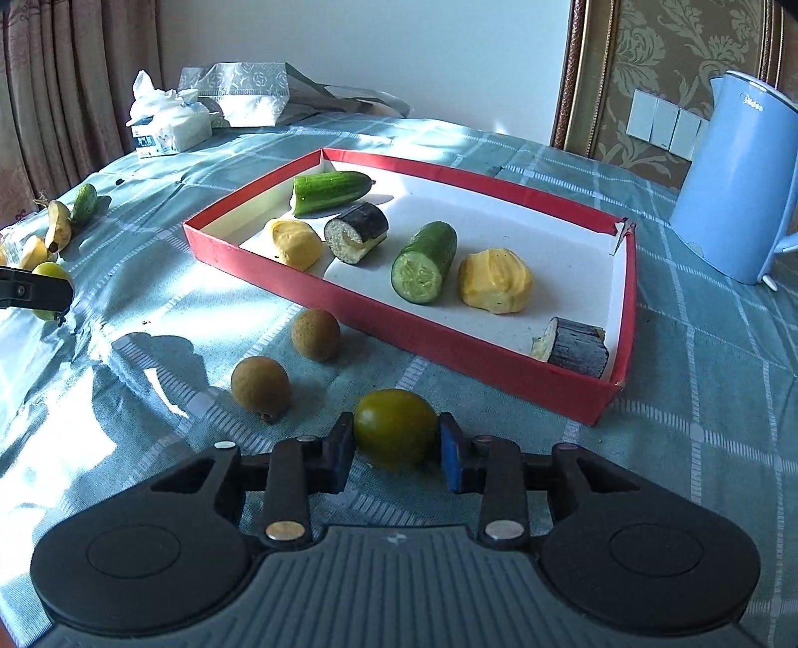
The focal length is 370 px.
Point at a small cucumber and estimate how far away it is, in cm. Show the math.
Location: (419, 270)
Edges: (401, 251), (448, 271)
Size in the image = √((448 − 401)² + (271 − 251)²) = 51 px
Real size ≈ 3.1 cm
Distance from the camera = focal length × real size ÷ size in the image = 370 × 3.1 ÷ 51 = 22.5 cm
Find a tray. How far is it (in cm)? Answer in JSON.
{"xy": [566, 242], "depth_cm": 28.8}
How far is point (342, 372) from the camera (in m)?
0.198
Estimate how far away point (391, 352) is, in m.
0.209
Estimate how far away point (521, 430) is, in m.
0.174
